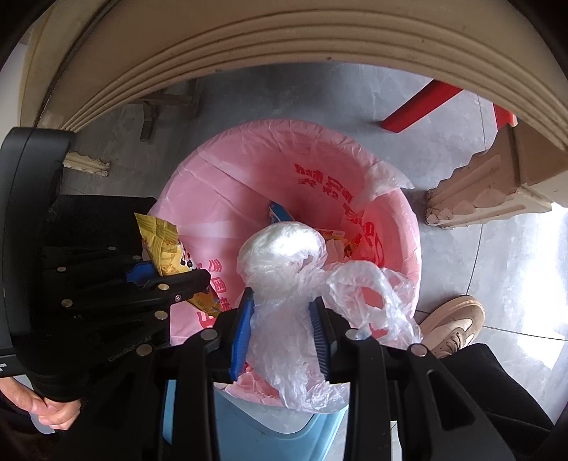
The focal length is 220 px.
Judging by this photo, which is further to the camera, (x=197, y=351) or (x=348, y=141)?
(x=348, y=141)

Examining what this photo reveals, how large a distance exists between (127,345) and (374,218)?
193 millimetres

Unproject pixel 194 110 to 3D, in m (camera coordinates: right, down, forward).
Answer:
(-0.259, -0.381, 0.527)

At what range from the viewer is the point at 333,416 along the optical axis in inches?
12.04

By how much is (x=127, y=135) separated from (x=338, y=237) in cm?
93.0

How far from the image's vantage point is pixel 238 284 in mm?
319

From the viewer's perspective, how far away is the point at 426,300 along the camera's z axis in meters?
0.351

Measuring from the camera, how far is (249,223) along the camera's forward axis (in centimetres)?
34.5

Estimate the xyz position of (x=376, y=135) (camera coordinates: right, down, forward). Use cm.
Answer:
(20.1, -22.0, 39.1)

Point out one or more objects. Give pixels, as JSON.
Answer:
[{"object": "clear plastic bag", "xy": [284, 262]}]

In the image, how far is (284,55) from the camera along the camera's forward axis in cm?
7.5

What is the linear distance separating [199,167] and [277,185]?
0.113 meters

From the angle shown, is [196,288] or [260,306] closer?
[260,306]

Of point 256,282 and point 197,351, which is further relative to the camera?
point 256,282

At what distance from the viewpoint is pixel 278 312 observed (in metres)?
0.112

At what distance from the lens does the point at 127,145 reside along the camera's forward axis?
2.194ft

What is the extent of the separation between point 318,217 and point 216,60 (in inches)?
11.30

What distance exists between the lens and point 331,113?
1.389 feet
